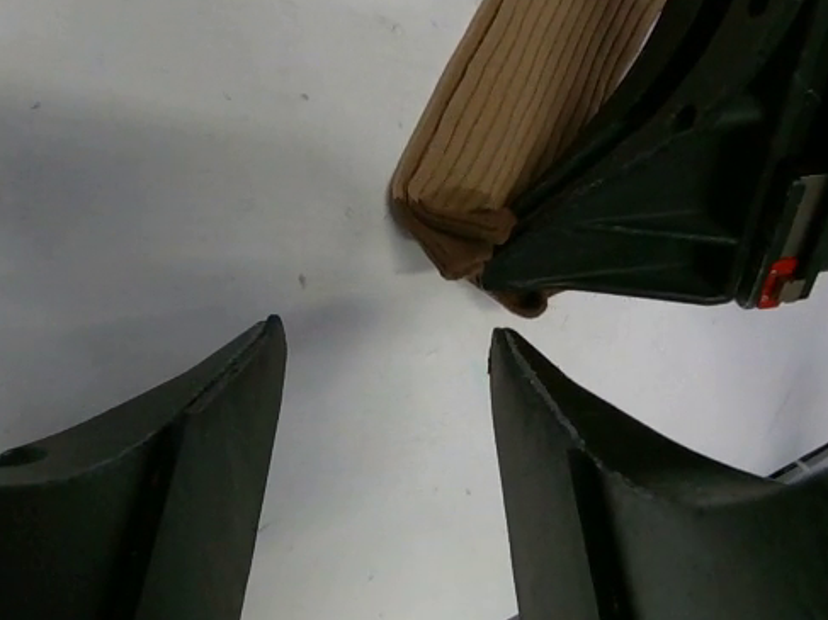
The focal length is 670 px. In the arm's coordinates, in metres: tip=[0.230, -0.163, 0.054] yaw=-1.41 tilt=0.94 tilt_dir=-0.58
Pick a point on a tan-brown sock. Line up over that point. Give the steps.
Tan-brown sock: pixel (572, 5)
Spot straight below the gripper: (272, 292)
Offset right in the picture ≈ 0.114 m
Offset up in the picture ≈ 0.085 m
Picture right, in the arm's axes = (cos(yaw), sin(yaw)) = (cos(-1.41), sin(-1.41)) = (0.160, -0.987)
Picture up, in the arm's axes = (-sin(yaw), cos(yaw)) = (0.987, 0.160)
Move = offset right × picture right + offset up × picture up = 0.114 × (0.160, -0.987) + 0.085 × (0.987, 0.160) = (0.102, -0.099) m
Goal = tip + move = (0.230, -0.163) + (0.102, -0.099) = (0.332, -0.262) m
Distance to move = √(0.102² + (-0.099)²) = 0.142 m
Lined up to begin with (within 0.02 m)? 0.142 ≥ 0.02, so no
